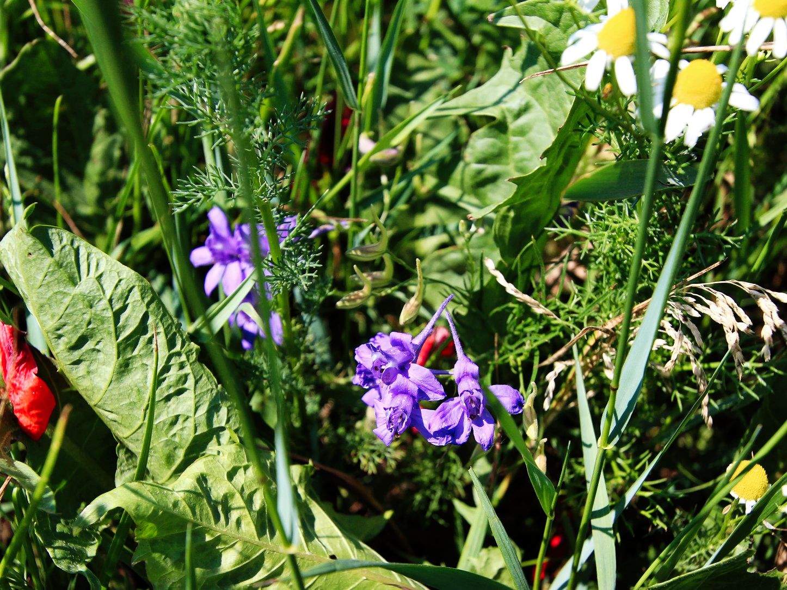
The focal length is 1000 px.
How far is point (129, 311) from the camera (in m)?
0.244
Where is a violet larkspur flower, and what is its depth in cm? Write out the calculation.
Pixel: (397, 379)
Edge pixels: (387, 443), (448, 297)
Size in pixels = √((448 − 387)² + (443 − 297)²) = 158 px
True size ≈ 3.6 cm
Distance = focal length × true size / size in pixels = 1000 × 3.6 / 158 = 22.8 cm
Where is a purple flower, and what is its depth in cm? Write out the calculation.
Pixel: (468, 405)
Edge pixels: (449, 314), (463, 443)
Size in pixels = √((463 − 449)² + (443 − 314)²) = 130 px
True size ≈ 2.9 cm
Distance = focal length × true size / size in pixels = 1000 × 2.9 / 130 = 22.3 cm
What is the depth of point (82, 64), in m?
0.314
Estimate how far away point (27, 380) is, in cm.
23.4
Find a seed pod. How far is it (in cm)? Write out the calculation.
Pixel: (414, 299)
Edge pixels: (404, 325), (420, 261)
Size in pixels = √((420 − 404)² + (325 − 261)²) = 66 px
True size ≈ 1.6 cm
Distance = focal length × true size / size in pixels = 1000 × 1.6 / 66 = 24.2 cm
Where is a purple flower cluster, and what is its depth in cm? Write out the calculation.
Pixel: (422, 385)
Edge pixels: (356, 358), (518, 413)
Size in pixels = √((518 − 356)² + (413 − 358)²) = 171 px
True size ≈ 3.8 cm
Distance = focal length × true size / size in pixels = 1000 × 3.8 / 171 = 22.2 cm
